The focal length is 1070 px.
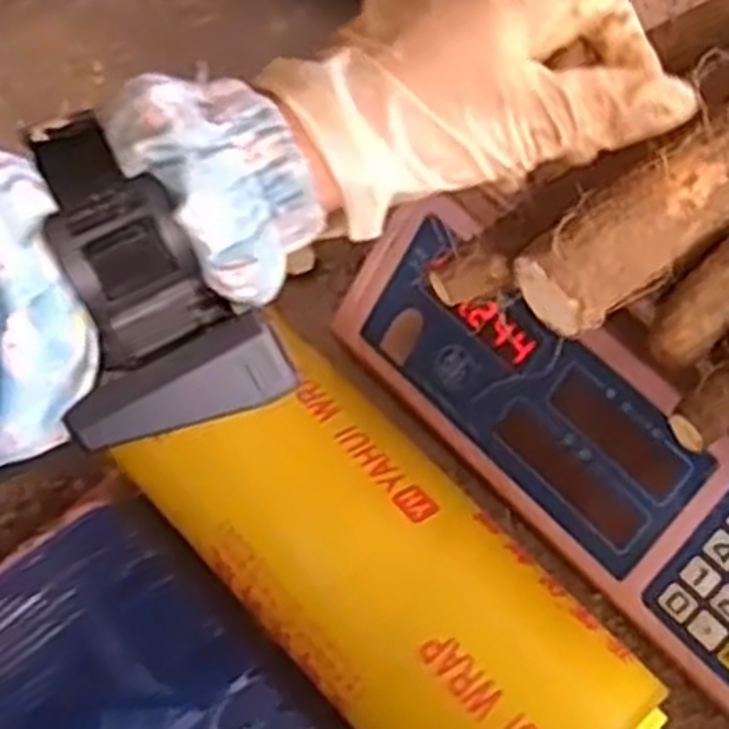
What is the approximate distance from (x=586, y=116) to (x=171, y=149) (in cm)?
13.4

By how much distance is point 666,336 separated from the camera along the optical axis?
15.27 inches

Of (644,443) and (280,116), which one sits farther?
(644,443)

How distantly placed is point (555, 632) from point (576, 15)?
0.230m

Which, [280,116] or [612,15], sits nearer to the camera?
[280,116]

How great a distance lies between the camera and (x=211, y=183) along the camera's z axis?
11.93 inches

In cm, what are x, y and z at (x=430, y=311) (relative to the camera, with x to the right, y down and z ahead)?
(3.3, -2.6, 52.1)

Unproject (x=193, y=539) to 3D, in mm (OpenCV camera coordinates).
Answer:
(-73, 75, 464)

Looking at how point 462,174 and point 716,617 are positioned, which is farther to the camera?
point 716,617

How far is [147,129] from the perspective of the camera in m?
0.305

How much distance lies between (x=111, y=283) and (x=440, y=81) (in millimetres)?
115

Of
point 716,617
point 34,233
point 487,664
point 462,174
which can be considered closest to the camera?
point 34,233

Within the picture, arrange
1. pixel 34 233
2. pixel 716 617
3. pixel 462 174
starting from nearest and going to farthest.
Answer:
pixel 34 233 → pixel 462 174 → pixel 716 617

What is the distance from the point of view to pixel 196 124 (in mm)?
309

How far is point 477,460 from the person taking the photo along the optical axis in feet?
1.684

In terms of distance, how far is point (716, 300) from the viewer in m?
0.391

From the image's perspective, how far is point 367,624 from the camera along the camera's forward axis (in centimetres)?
42.0

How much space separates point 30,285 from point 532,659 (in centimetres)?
22.9

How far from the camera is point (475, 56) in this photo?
1.069 ft

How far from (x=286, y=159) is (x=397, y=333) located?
0.745 ft

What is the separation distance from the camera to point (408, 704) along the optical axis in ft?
1.339

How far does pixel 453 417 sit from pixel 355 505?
0.094m

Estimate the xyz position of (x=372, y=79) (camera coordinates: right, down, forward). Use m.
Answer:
(0.003, -0.086, 0.326)
